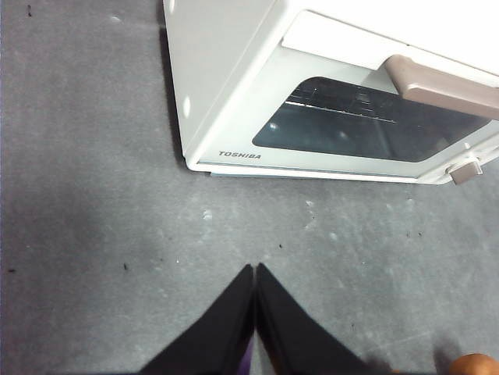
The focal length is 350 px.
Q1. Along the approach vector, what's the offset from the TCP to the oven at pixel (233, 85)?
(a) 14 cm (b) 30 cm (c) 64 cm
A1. (a) 14 cm

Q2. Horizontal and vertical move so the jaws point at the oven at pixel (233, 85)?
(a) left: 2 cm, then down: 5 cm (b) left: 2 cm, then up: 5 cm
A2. (b) left: 2 cm, then up: 5 cm

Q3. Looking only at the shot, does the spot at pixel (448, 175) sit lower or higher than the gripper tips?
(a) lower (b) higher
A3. (b) higher

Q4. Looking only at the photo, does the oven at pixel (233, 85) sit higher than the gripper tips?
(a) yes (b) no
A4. (a) yes

